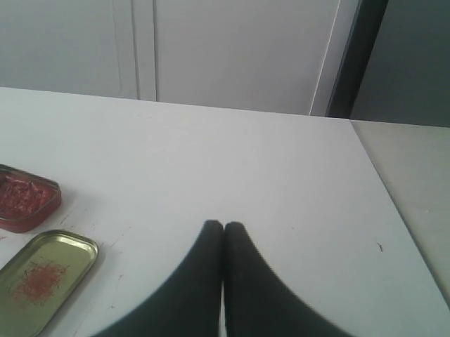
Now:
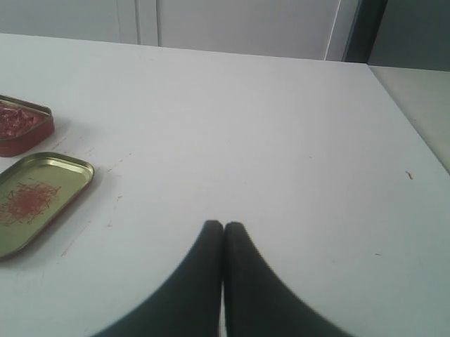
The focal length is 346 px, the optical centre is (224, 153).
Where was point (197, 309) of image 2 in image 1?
on the gripper
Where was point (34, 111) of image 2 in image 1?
[43, 183]
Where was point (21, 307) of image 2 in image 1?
out of view
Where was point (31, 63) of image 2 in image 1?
[38, 123]
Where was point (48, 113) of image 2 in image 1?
[56, 186]
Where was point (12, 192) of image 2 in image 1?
[26, 271]
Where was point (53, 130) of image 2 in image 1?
[61, 202]
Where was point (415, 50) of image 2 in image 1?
[396, 100]
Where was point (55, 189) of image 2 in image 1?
[64, 268]
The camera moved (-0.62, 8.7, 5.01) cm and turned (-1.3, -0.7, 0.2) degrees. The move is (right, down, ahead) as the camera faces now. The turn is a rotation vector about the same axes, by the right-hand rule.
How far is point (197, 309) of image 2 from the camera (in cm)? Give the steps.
In image 1: it moves with the camera, so can't triangulate
Depth ≈ 6.6 cm
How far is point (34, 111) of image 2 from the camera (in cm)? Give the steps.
In image 1: (43, 183)
Lens distortion: small
With the camera's turn undone = (43, 183) rotated by (1.3, 0.7, -0.2) degrees = (49, 176)
Disparity in y = 176 − 111 = 65 px
Pixels from centre = 176 − 153 = 23 px
Depth = (focal length × move down − pixels from centre × move ahead) / disparity = (346 × 8.7 − 23 × 5.01) / 65 = (3010.2 − 115.23) / 65 = 2894.97 / 65 = 44.5 cm
